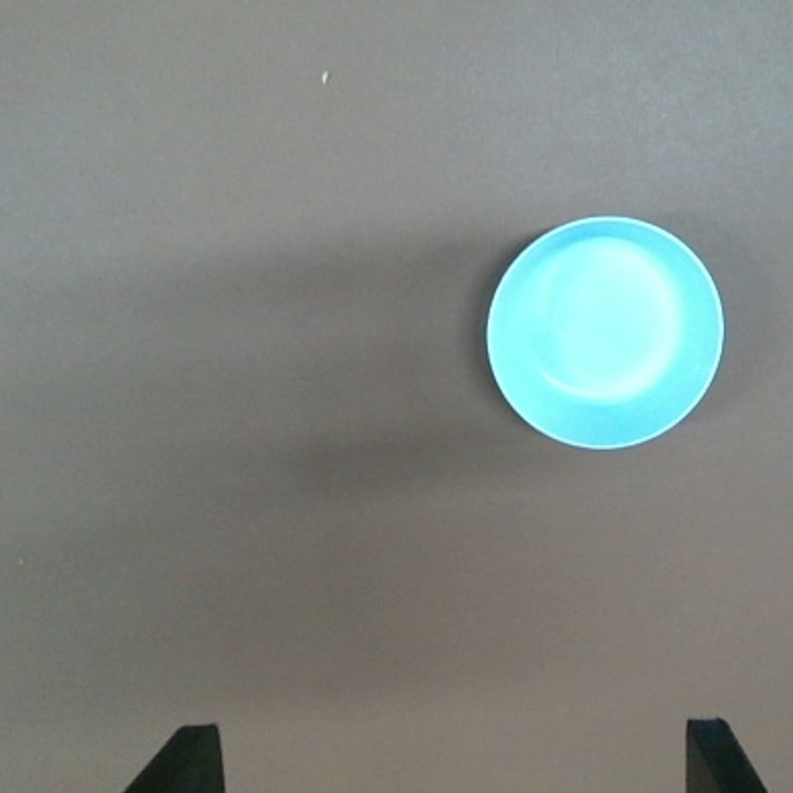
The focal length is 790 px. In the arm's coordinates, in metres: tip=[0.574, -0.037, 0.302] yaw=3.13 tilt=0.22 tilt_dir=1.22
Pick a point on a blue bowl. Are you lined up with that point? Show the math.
Blue bowl: pixel (604, 314)
Spot straight below the gripper: (518, 399)
Offset right in the picture: about 0.047 m
Offset up in the picture: about 0.040 m
Picture right, in the arm's axes = (cos(yaw), sin(yaw)) = (cos(3.13), sin(3.13)) = (-1.000, 0.012)
Picture up, in the arm's axes = (-sin(yaw), cos(yaw)) = (-0.012, -1.000)
Move = offset right * picture right + offset up * picture up = 0.047 * (-1.000, 0.012) + 0.040 * (-0.012, -1.000) = (-0.047, -0.039) m
Target = tip + move = (0.574, -0.037) + (-0.047, -0.039) = (0.527, -0.076) m
Distance to move = sqrt((-0.047)^2 + (-0.039)^2) = 0.061 m
Lined up (within 0.02 m)? 0.061 >= 0.02, so no
